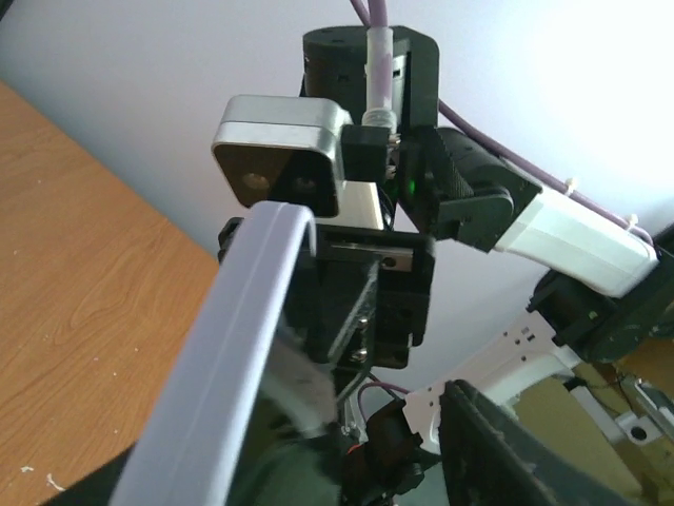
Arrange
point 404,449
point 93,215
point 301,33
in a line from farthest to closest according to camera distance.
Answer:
point 301,33, point 93,215, point 404,449

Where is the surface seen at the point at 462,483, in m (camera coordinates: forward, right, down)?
(0.080, 0.025, 0.045)

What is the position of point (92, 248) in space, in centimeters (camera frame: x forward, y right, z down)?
(49.6, -29.3, -0.7)

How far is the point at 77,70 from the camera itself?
2.043 ft

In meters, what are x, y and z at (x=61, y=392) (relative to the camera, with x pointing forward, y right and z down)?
(0.355, -0.237, 0.120)

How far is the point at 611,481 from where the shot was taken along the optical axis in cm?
244.5

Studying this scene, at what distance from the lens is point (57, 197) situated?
509 mm

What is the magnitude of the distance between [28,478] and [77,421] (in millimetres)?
55

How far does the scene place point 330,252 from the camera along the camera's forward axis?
178mm

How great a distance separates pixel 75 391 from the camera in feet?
1.197

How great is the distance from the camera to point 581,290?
0.389 m

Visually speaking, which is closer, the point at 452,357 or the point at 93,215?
the point at 93,215

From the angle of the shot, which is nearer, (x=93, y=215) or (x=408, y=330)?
(x=408, y=330)

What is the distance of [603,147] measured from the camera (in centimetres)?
66.6

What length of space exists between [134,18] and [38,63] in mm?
168

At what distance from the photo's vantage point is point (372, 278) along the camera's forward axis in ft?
0.554

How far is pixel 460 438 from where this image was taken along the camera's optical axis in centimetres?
8.0

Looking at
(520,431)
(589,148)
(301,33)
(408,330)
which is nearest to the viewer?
(520,431)

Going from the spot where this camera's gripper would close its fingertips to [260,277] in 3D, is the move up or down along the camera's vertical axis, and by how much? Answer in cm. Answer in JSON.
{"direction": "up", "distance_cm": 3.0}

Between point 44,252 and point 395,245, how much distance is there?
42.5 centimetres

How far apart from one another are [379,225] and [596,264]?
0.230 metres

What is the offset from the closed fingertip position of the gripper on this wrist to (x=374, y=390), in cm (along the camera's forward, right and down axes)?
(73.2, 8.1, 23.9)

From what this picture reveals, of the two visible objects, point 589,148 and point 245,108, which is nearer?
point 245,108

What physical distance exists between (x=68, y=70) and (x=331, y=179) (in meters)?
0.676

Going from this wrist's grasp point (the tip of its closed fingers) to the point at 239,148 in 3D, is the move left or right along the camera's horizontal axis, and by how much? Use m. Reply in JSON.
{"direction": "left", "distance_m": 0.033}

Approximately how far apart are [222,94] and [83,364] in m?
0.438

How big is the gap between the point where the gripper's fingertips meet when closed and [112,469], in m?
0.050
